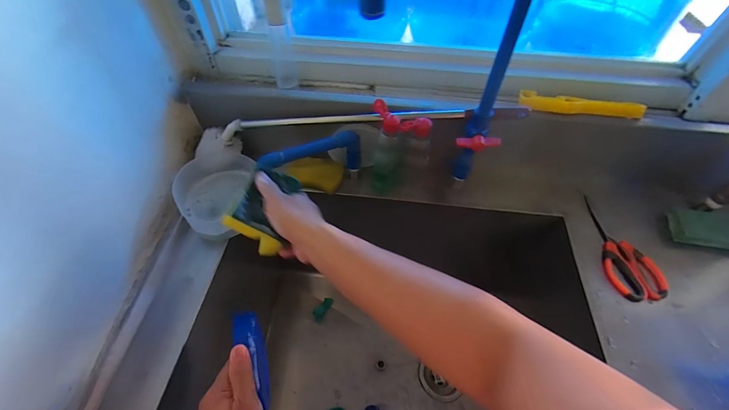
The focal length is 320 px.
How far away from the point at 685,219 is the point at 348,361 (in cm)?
76.0

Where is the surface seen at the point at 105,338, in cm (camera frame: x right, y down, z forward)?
(-35.7, 18.5, 44.3)

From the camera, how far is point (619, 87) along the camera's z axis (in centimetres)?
60.6

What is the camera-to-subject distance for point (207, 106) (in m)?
0.596

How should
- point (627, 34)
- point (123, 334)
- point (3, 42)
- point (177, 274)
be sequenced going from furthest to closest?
point (627, 34) → point (177, 274) → point (123, 334) → point (3, 42)

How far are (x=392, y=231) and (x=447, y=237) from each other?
158 millimetres

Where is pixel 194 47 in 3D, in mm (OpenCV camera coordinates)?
(-313, -290, 590)

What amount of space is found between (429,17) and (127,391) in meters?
0.827

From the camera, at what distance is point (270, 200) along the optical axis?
0.385 m

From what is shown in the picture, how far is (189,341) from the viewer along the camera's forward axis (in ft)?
1.534

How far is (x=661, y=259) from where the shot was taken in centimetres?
57.1

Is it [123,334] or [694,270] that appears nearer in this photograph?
[123,334]

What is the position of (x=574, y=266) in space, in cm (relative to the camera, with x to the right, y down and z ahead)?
(35.9, 10.5, 54.7)

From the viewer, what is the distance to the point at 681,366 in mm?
461

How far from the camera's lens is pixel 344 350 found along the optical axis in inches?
31.76

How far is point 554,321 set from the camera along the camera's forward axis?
0.592 metres

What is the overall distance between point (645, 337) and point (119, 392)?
2.438ft

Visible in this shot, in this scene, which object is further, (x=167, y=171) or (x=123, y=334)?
(x=167, y=171)

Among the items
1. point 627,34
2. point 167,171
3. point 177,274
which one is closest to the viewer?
point 177,274

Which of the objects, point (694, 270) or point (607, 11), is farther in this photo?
point (607, 11)

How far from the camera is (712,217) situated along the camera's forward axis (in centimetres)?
57.0

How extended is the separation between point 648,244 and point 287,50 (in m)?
0.747

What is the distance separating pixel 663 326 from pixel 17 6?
2.949 ft
